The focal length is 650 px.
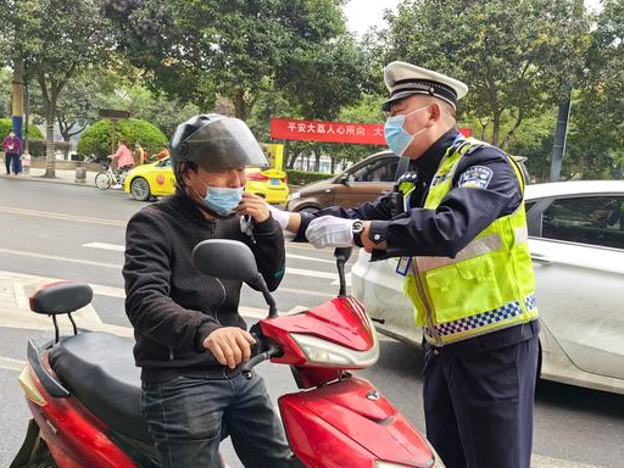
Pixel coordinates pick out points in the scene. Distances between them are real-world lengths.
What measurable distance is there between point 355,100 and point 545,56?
6325mm

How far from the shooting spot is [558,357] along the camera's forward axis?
400cm

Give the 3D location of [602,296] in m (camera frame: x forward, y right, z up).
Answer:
(3.88, 1.77, -0.38)

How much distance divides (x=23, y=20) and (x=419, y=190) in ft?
62.9

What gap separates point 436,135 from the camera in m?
2.11

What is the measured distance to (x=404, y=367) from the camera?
4.82 metres

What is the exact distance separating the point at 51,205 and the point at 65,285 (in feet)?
39.7

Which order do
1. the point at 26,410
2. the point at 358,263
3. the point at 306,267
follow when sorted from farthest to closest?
1. the point at 306,267
2. the point at 358,263
3. the point at 26,410

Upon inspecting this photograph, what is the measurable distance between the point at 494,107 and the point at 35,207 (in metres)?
11.9

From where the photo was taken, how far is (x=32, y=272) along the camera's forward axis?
715 centimetres

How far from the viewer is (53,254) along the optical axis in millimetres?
8232

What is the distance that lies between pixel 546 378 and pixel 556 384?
615mm

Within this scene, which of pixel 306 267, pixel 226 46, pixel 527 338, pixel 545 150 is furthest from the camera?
pixel 545 150

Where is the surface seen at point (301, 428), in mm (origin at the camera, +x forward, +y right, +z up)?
(1683, -27, -507)

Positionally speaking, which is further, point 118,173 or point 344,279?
point 118,173

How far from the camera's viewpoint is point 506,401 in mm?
2013

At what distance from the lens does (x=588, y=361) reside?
3.93m

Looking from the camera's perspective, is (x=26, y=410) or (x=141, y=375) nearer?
(x=141, y=375)

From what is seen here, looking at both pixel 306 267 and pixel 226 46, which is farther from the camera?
pixel 226 46

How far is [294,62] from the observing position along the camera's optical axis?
19.5 metres

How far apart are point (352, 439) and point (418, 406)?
259 centimetres

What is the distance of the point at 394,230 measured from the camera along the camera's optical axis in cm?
183

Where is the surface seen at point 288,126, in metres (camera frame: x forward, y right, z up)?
(21.34, -0.77, 3.52)
